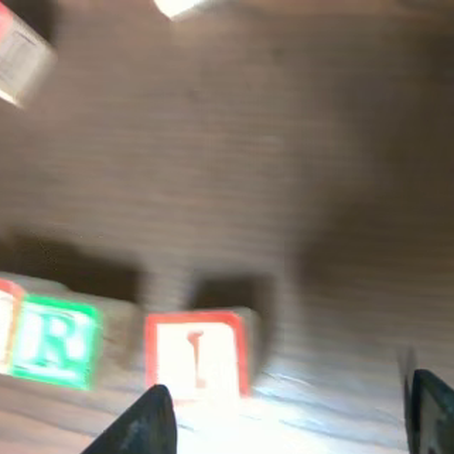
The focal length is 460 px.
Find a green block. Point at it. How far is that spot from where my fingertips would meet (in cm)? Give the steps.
Where the fingertips would meet: at (278, 421), depth ≈ 9.5 cm
Green block: at (55, 338), depth ≈ 15.1 cm
Forward = object depth − fingertip depth = 15.1 − 9.5 = 5.6 cm
Right of the fingertips ≈ -7.4 cm
Down from the fingertips ≈ -0.6 cm
Distance = √(forward² + right² + down²) = √(5.6² + (-7.4)² + (-0.6)²) = 9.3 cm
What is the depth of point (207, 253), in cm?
17.8
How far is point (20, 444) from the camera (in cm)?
18.0
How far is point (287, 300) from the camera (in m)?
0.173
